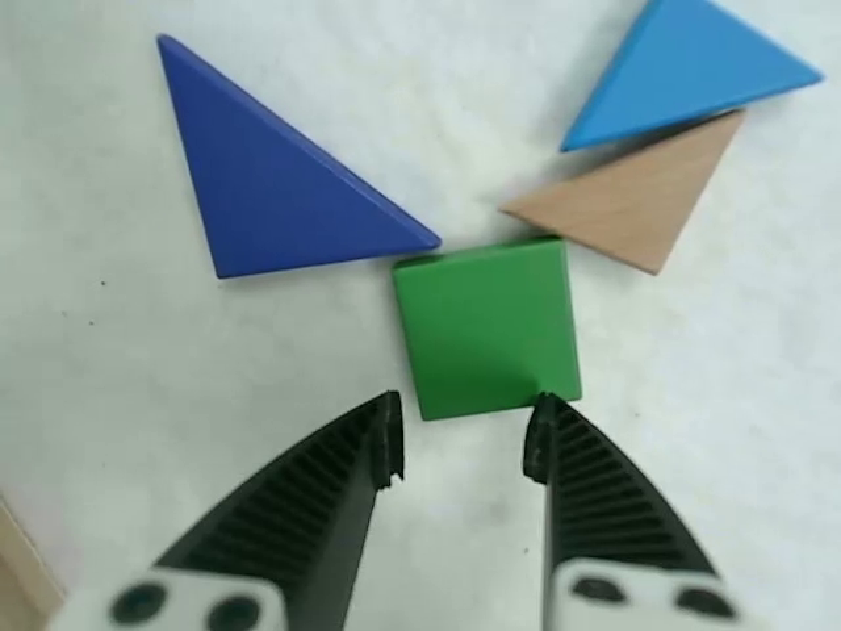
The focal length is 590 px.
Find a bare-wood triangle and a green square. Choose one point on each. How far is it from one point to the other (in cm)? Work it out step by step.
Bare-wood triangle: at (637, 197), depth ≈ 11.2 cm
Green square: at (485, 326), depth ≈ 12.2 cm
Gap across the image ≈ 3.7 cm
Depth gap = 12.2 − 11.2 = 1.0 cm
Straight-line distance = √(gap across the image² + depth gap²) = √(3.7² + 1.0²) = 3.8 cm
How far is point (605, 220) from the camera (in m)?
0.114
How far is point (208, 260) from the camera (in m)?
0.131
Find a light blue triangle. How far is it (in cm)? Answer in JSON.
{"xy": [682, 66], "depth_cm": 10.3}
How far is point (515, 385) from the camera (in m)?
0.126
